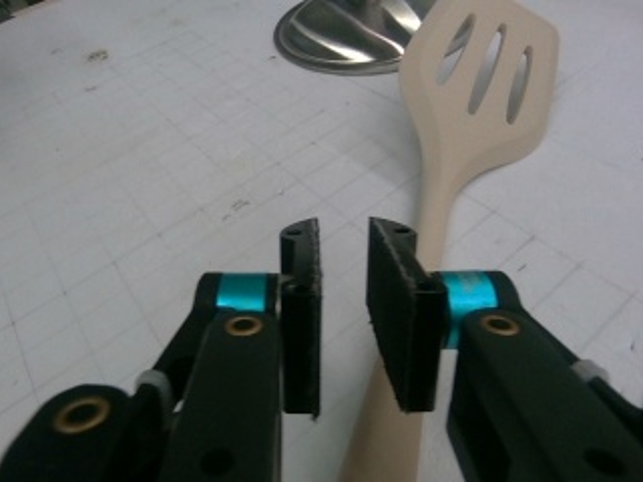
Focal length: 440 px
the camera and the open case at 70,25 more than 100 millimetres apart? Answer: No open case visible
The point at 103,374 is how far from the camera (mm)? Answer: ~161 millimetres
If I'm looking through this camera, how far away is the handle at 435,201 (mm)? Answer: ~191 millimetres
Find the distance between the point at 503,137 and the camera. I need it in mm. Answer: ~206 millimetres
